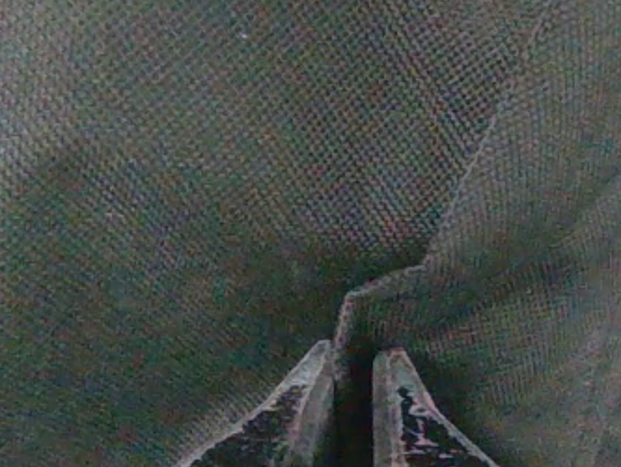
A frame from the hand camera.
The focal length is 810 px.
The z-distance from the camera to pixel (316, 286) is 15 centimeters.
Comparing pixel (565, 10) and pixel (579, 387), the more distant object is pixel (579, 387).
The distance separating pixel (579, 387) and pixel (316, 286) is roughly 6 centimeters.
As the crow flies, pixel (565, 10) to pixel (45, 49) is 9 centimeters.
